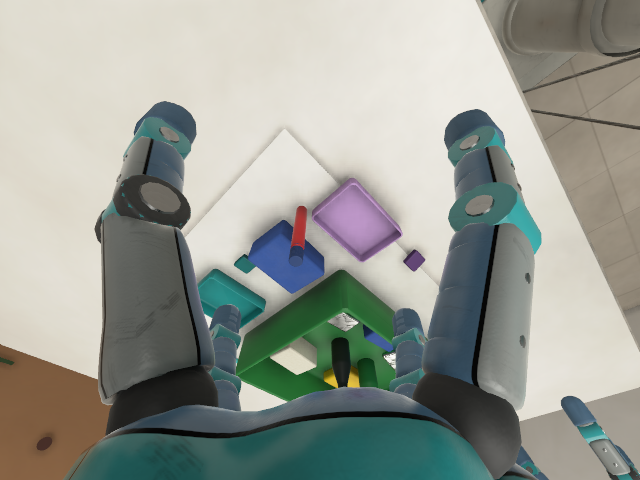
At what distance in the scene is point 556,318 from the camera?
0.602 metres

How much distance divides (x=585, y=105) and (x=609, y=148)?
0.251 m

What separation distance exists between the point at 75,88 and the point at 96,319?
1.648ft

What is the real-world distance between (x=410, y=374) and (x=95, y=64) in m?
0.469

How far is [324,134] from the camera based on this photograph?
37.4 centimetres

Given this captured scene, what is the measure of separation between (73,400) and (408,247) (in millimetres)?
1335

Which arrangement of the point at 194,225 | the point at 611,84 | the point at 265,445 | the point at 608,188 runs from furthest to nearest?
1. the point at 608,188
2. the point at 611,84
3. the point at 194,225
4. the point at 265,445

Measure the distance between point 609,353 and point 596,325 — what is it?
151 mm

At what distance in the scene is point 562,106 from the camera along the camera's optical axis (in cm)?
102.0

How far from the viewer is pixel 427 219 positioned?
1.488 ft

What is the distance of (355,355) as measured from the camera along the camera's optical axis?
2.177 feet

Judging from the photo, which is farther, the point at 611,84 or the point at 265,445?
the point at 611,84

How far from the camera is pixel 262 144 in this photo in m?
0.383

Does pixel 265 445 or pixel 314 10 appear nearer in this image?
pixel 265 445

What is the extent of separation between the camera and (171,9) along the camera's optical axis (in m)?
0.298

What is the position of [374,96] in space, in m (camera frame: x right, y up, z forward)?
(0.071, 0.187, 0.347)

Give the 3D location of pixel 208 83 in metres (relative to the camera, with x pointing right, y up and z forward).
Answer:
(-0.142, 0.199, 0.339)

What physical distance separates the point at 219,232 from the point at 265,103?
8.89 inches

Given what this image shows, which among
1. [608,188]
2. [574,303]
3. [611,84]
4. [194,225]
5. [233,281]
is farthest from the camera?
[608,188]

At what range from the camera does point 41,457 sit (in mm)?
869

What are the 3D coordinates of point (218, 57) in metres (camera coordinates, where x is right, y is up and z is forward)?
(-0.123, 0.221, 0.323)

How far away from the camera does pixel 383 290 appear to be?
1.785 feet

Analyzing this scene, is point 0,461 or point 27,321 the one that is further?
point 0,461
